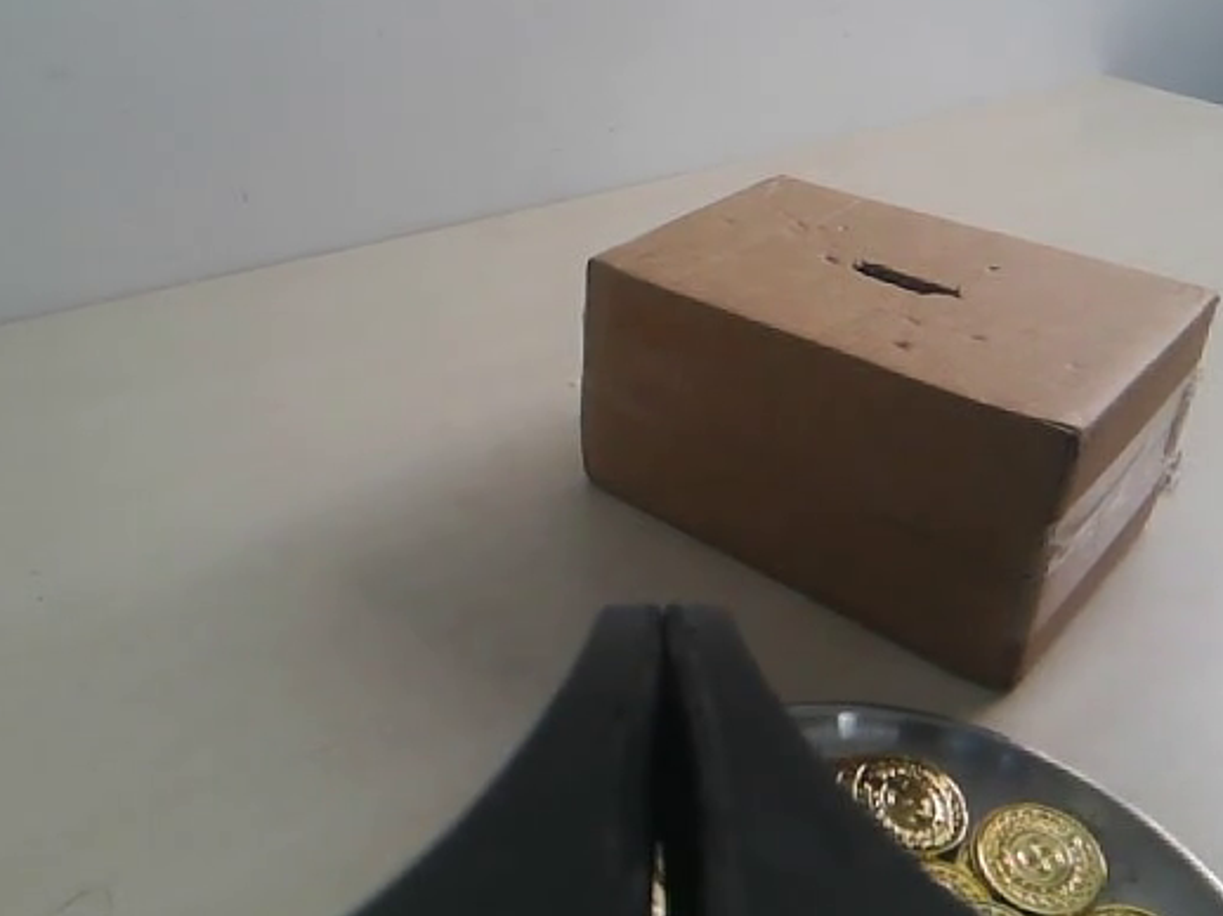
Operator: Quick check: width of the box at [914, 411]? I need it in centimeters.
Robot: 23 cm
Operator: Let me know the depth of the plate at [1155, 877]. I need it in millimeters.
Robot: 324 mm
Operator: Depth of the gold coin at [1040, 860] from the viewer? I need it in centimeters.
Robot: 33 cm
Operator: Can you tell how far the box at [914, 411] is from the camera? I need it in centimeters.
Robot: 37 cm
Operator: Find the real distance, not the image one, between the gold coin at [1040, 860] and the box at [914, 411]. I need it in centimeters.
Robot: 13 cm
